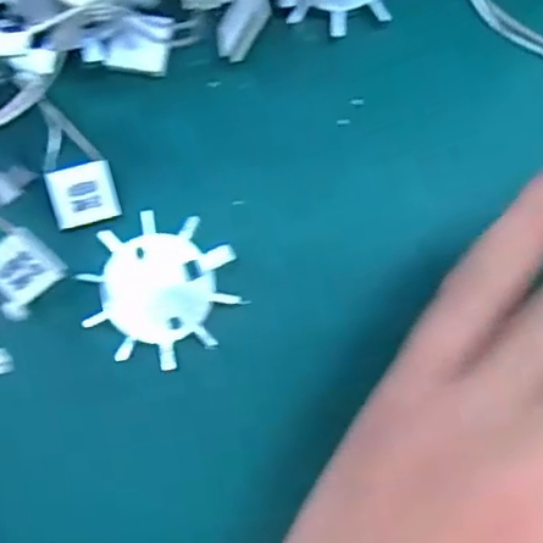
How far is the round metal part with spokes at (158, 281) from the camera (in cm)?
22.2
